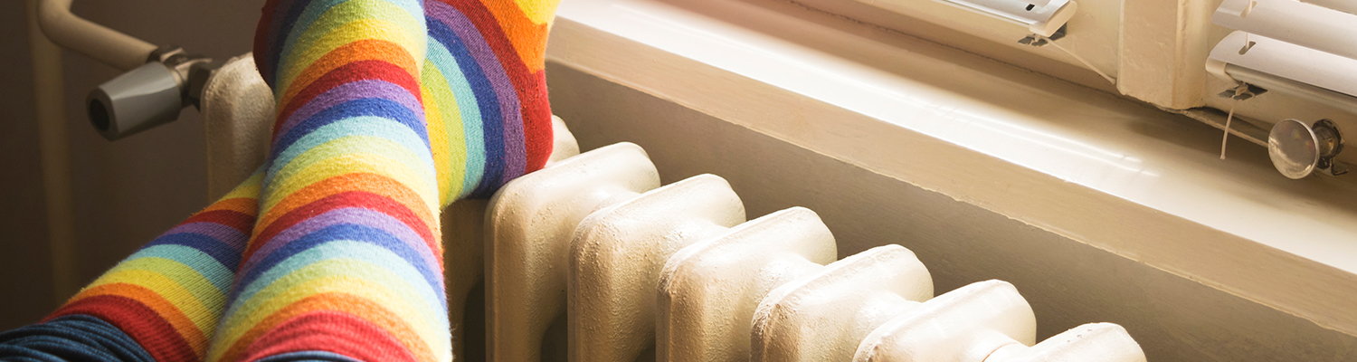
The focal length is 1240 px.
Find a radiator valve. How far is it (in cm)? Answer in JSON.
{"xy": [148, 92], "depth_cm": 77.8}
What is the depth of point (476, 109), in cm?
64.5
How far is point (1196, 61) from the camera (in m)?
0.582
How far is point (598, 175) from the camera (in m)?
0.651
